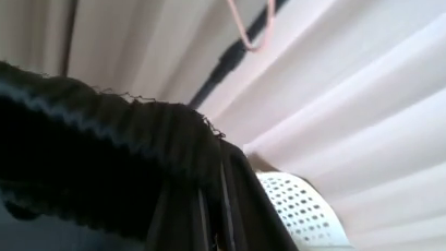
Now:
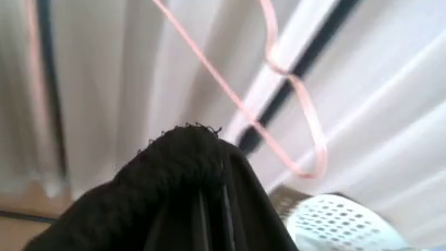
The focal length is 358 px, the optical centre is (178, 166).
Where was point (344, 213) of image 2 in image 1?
[304, 200]
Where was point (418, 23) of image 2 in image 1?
[413, 9]
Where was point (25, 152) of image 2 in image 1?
[33, 43]
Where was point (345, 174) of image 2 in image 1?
[315, 156]
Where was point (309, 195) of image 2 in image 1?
[276, 169]
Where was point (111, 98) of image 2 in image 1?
[127, 8]
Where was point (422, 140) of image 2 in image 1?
[391, 140]
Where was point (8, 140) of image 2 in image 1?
[21, 23]
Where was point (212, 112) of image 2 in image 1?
[212, 50]
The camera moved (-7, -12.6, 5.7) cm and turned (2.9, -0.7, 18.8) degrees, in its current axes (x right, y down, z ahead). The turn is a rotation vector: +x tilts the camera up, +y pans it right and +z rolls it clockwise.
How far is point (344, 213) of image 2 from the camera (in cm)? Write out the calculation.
Match in image 1: (304, 200)
Lens distortion: small
Corrected for the turn = (304, 200) rotated by (-2.9, 0.7, -18.8) degrees = (317, 175)
Shift in y = 175 − 213 = -38 px
Pixels from centre = 175 − 166 = 9 px
Depth = (focal length × move down − pixels from centre × move ahead) ÷ shift = (358 × (-12.6) − 9 × 5.7) ÷ (-38) = (-4510.8 − 51.3) ÷ (-38) = -4562.1 ÷ (-38) = 120.1 cm
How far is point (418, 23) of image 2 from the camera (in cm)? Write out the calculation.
Match in image 1: (413, 9)
Lens distortion: small
Corrected for the turn = (413, 9) rotated by (-2.9, 0.7, -18.8) degrees = (354, -37)
Shift in x = 354 − 418 = -64 px
Pixels from centre = 354 − 178 = 176 px
Depth = (focal length × move right − pixels from centre × move ahead) ÷ shift = (358 × (-7) − 176 × 5.7) ÷ (-64) = (-2506 − 1003.2) ÷ (-64) = -3509.2 ÷ (-64) = 54.8 cm
